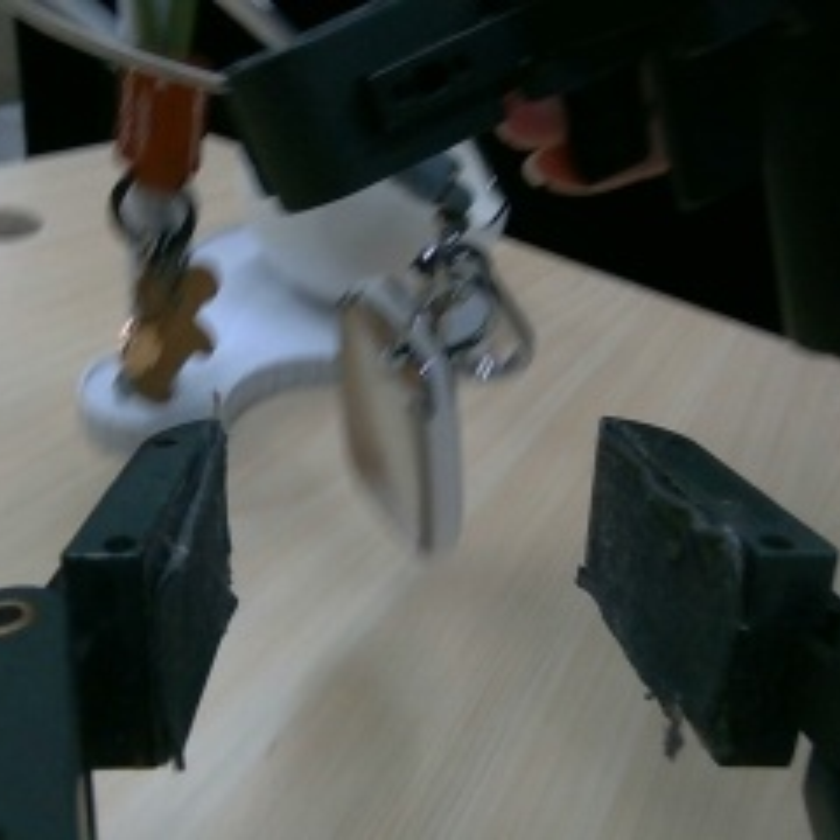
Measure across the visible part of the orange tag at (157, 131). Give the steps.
Physical size: about 2.3 cm
Edge pixels: (120, 127), (196, 137)
Apparent size = sqrt((196 - 120)^2 + (137 - 127)^2) = 77 px
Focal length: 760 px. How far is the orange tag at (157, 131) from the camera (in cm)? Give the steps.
Depth = focal length * physical size / apparent size = 760 * 2.3 / 77 = 22.7 cm
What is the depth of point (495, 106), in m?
0.13
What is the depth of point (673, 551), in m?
0.08
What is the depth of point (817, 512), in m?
0.32
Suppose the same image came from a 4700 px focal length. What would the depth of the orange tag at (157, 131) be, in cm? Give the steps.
Depth = focal length * physical size / apparent size = 4700 * 2.3 / 77 = 140.4 cm
